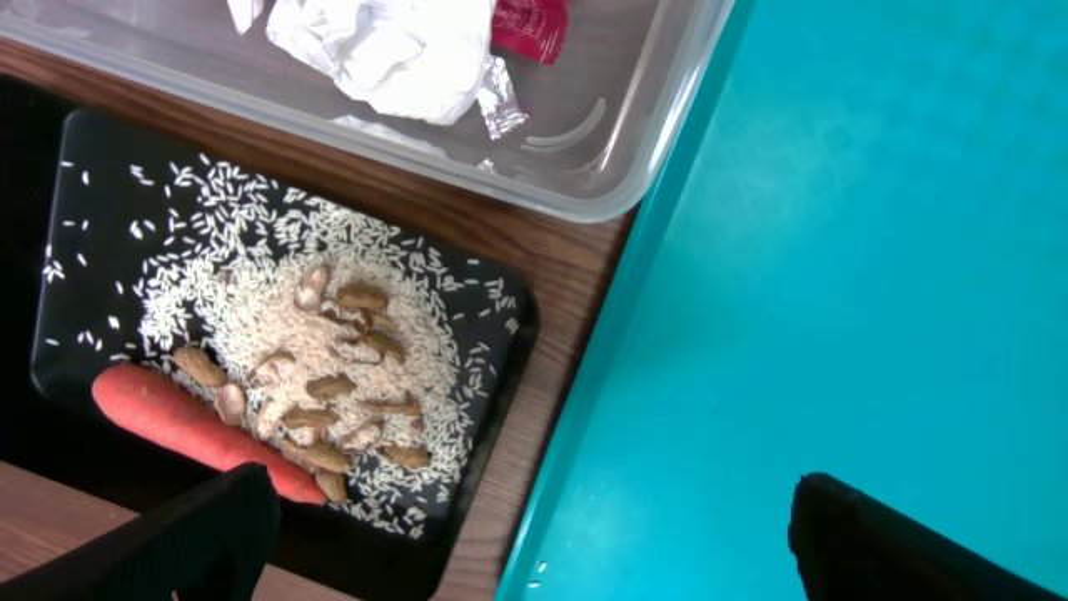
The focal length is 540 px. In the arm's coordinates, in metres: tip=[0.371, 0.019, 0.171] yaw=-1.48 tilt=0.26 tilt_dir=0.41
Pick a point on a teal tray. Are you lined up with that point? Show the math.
Teal tray: pixel (831, 333)
Where the gripper would land: (564, 297)
Error right in the picture ≈ 0.129 m
Error up in the picture ≈ -0.013 m
Picture right, in the arm's axes = (cos(yaw), sin(yaw)) = (cos(-1.48), sin(-1.48)) = (0.091, -0.996)
Picture up, in the arm's axes = (-sin(yaw), cos(yaw)) = (0.996, 0.091)
Move = error right · picture right + error up · picture up = 0.129 · (0.091, -0.996) + (-0.013) · (0.996, 0.091) = (-0.001, -0.130) m
Target = tip + move = (0.371, 0.019) + (-0.001, -0.130) = (0.370, -0.111) m
Distance to move = √((-0.001)² + (-0.130)²) = 0.130 m
Lined up (within 0.02 m)? 0.130 ≥ 0.02, so no
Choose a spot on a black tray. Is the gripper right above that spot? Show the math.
Black tray: pixel (376, 565)
Where the gripper would land: (564, 297)
Error right in the picture ≈ -0.099 m
Error up in the picture ≈ -0.149 m
Picture right, in the arm's axes = (cos(yaw), sin(yaw)) = (cos(-1.48), sin(-1.48)) = (0.091, -0.996)
Picture up, in the arm's axes = (-sin(yaw), cos(yaw)) = (0.996, 0.091)
Move = error right · picture right + error up · picture up = -0.099 · (0.091, -0.996) + (-0.149) · (0.996, 0.091) = (-0.157, 0.085) m
Target = tip + move = (0.371, 0.019) + (-0.157, 0.085) = (0.214, 0.104) m
Distance to move = √((-0.157)² + 0.085²) = 0.179 m
Lined up (within 0.02 m)? 0.179 ≥ 0.02, so no
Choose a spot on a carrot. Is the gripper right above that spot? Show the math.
Carrot: pixel (142, 401)
Where the gripper would land: (564, 297)
Error right in the picture ≈ -0.216 m
Error up in the picture ≈ -0.057 m
Picture right, in the arm's axes = (cos(yaw), sin(yaw)) = (cos(-1.48), sin(-1.48)) = (0.091, -0.996)
Picture up, in the arm's axes = (-sin(yaw), cos(yaw)) = (0.996, 0.091)
Move = error right · picture right + error up · picture up = -0.216 · (0.091, -0.996) + (-0.057) · (0.996, 0.091) = (-0.076, 0.210) m
Target = tip + move = (0.371, 0.019) + (-0.076, 0.210) = (0.295, 0.229) m
Distance to move = √((-0.076)² + 0.210²) = 0.223 m
Lined up (within 0.02 m)? 0.223 ≥ 0.02, so no
